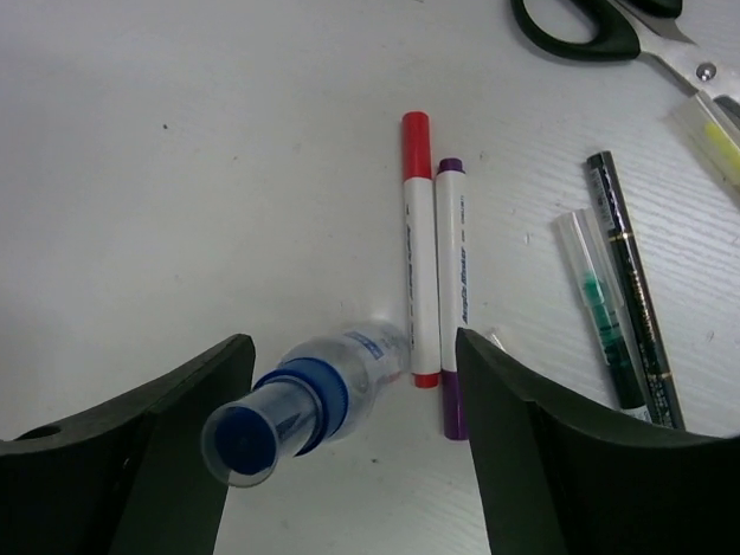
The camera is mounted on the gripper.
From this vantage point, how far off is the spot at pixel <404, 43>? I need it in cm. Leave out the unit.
21.7
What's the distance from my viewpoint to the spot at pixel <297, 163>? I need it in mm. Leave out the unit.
227
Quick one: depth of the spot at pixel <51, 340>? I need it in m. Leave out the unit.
0.256
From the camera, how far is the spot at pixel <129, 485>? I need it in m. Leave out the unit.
0.073
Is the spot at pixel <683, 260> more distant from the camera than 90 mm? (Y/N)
Y
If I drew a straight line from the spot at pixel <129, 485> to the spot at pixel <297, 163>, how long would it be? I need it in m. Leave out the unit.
0.177
